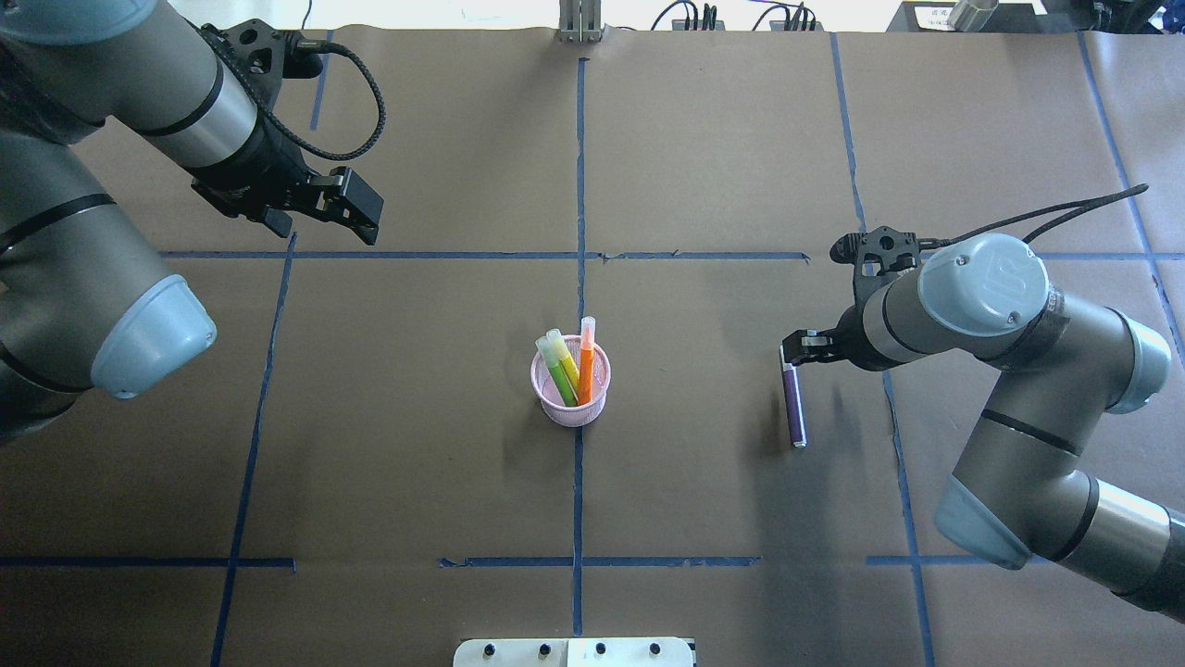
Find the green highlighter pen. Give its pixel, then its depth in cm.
(544, 347), 73.5 cm
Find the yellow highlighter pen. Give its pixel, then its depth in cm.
(562, 349), 75.0 cm
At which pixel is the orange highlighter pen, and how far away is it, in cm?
(586, 344), 74.1 cm
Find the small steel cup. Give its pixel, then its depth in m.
(966, 15), 1.078 m
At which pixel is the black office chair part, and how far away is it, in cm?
(1103, 15), 117.0 cm
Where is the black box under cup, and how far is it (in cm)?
(1008, 17), 110.6 cm
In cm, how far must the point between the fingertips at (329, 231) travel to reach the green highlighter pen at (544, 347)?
25.5
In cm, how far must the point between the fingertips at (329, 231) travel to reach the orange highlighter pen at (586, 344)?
29.5
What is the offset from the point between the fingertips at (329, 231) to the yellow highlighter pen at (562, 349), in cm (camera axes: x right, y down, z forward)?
22.4, 11.9, 11.3
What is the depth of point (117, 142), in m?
0.955
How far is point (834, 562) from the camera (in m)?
0.760
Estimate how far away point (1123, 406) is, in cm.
50.5
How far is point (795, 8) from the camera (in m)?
1.131
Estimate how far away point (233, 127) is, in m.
0.446
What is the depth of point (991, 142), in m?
0.973
